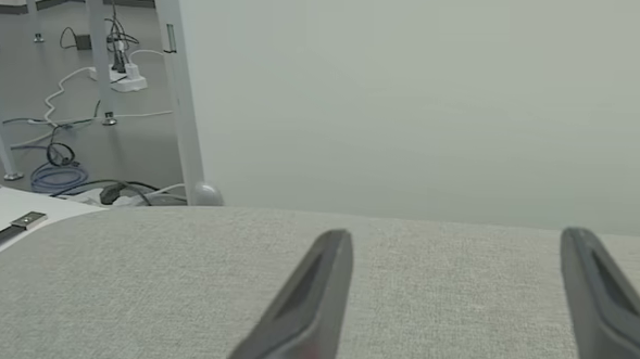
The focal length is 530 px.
Input: Check the photo: how much farther is the spot at <38, 116> than the spot at <226, 87>?
(1) 101.8 cm
(2) 14.6 cm
(3) 53.3 cm
(4) 27.9 cm
Output: 1
Input: What's the depth to the spot at <102, 272>?
(1) 22.9 cm
(2) 40.9 cm
Output: 2
Input: Which is nearer to the camera, would you say: the spot at <548, 110> or the spot at <52, 38>?
(1) the spot at <548, 110>
(2) the spot at <52, 38>
Output: 1
Input: Depth estimate for the spot at <166, 303>, please.
(1) 79.6 cm
(2) 172.3 cm
(3) 372.7 cm
(4) 36.8 cm
Output: 4
Input: Along the viewing direction, how far away is the spot at <45, 72>?
(1) 211.3 cm
(2) 141.9 cm
Output: 1
